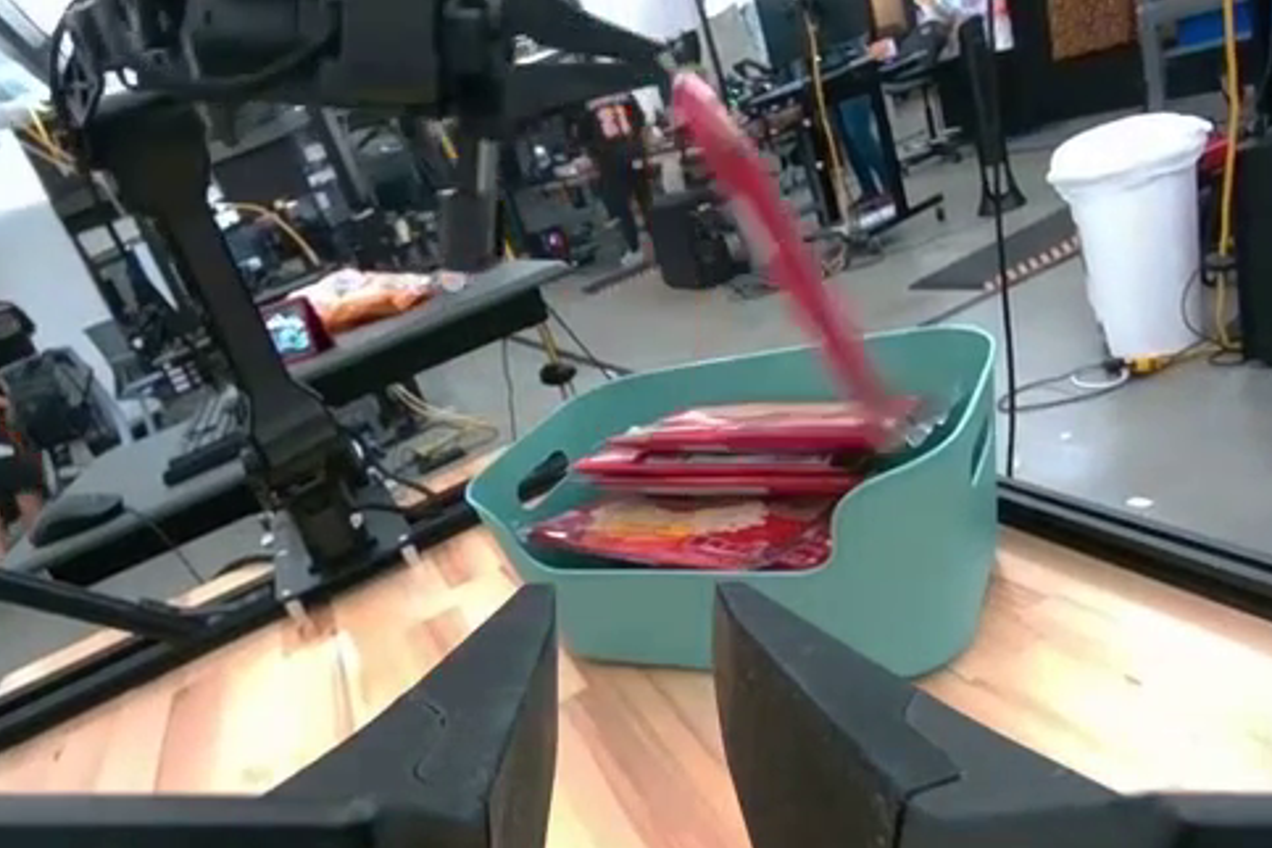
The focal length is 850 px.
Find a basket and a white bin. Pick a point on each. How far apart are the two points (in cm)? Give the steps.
Basket: at (886, 556), depth ≈ 36.7 cm
White bin: at (1136, 214), depth ≈ 217.2 cm
Gap across the image ≈ 151.3 cm
Depth gap = 217.2 - 36.7 = 180.5 cm
Straight-line distance = √(gap across the image² + depth gap²) = √(151.3² + 180.5²) = 235.5 cm
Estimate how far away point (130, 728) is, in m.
0.62
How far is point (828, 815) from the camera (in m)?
0.07
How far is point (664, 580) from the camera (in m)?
0.42
